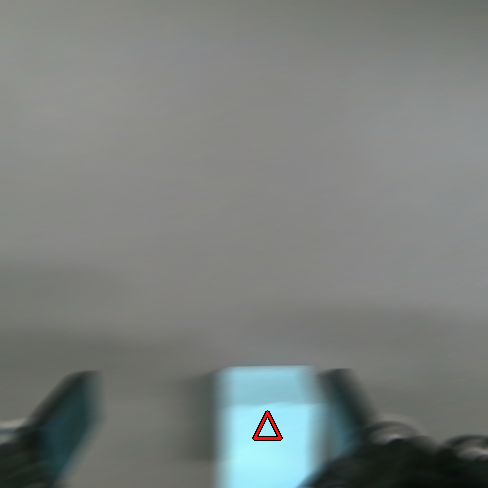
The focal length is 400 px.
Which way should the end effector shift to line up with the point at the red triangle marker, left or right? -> right
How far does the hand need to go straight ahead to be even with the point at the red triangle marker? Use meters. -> 0.087
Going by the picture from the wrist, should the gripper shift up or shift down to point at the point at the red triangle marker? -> down
